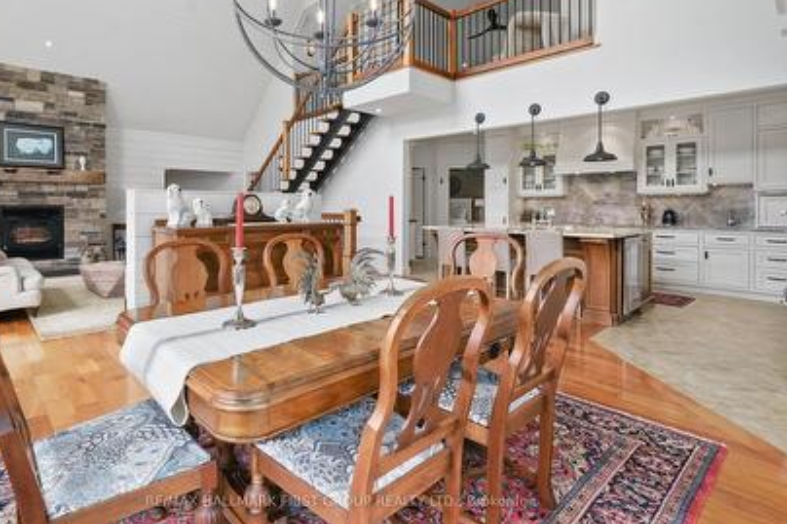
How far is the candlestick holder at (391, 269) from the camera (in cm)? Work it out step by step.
Opposite edges: (392, 234), (392, 296)
Physical size ~ 31.6 cm
Size in pixels = 296 - 234 = 62 px
Focal length ~ 430 px
Depth = focal length * physical size / size in pixels = 430 * 31.6 / 62 = 219.2 cm
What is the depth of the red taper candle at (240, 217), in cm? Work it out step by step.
Opposite edges: (240, 193), (239, 247)
Physical size ~ 19.8 cm
Size in pixels = sqrt((240 - 239)**2 + (247 - 193)**2) = 54 px
Depth = focal length * physical size / size in pixels = 430 * 19.8 / 54 = 157.7 cm
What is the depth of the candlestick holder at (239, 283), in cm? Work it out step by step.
Opposite edges: (244, 247), (233, 329)
Physical size ~ 30.8 cm
Size in pixels = sqrt((244 - 233)**2 + (329 - 247)**2) = 83 px
Depth = focal length * physical size / size in pixels = 430 * 30.8 / 83 = 159.6 cm
